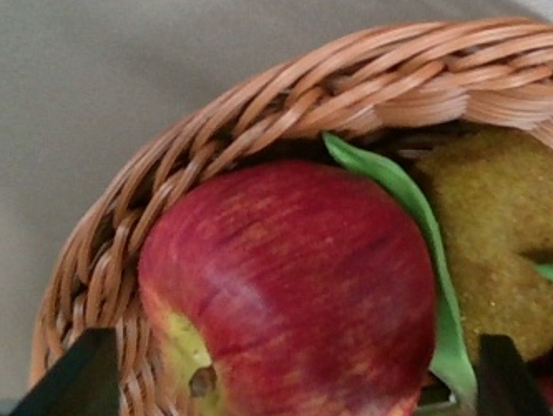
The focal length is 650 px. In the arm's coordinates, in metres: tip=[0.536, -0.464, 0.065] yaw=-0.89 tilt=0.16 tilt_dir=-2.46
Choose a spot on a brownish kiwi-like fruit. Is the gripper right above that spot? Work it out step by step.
Brownish kiwi-like fruit: pixel (508, 215)
Going straight down, the gripper lands at: (298, 374)
Gap right in the image: about 0.057 m
Gap up in the image: about 0.035 m
Image right, in the arm's axes = (cos(yaw), sin(yaw)) = (cos(-0.89), sin(-0.89)) = (0.629, -0.777)
Image up, in the arm's axes = (-sin(yaw), cos(yaw)) = (0.777, 0.629)
Move = gap right * image right + gap up * image up = 0.057 * (0.629, -0.777) + 0.035 * (0.777, 0.629) = (0.063, -0.022) m
Goal = tip + move = (0.536, -0.464) + (0.063, -0.022) = (0.599, -0.486) m
Length of the move = sqrt(0.063^2 + (-0.022)^2) = 0.067 m
Lined up (within 0.02 m)? 0.067 >= 0.02, so no
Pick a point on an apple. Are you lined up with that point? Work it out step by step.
Apple: pixel (293, 333)
Going straight down, the gripper lands at: (298, 374)
Gap right in the image: about 0.002 m
Gap up in the image: about 0.029 m
Image right, in the arm's axes = (cos(yaw), sin(yaw)) = (cos(-0.89), sin(-0.89)) = (0.629, -0.777)
Image up, in the arm's axes = (-sin(yaw), cos(yaw)) = (0.777, 0.629)
Move = gap right * image right + gap up * image up = 0.002 * (0.629, -0.777) + 0.029 * (0.777, 0.629) = (0.024, 0.017) m
Goal = tip + move = (0.536, -0.464) + (0.024, 0.017) = (0.560, -0.447) m
Length of the move = sqrt(0.024^2 + 0.017^2) = 0.029 m
Lined up (within 0.02 m)? 0.029 >= 0.02, so no
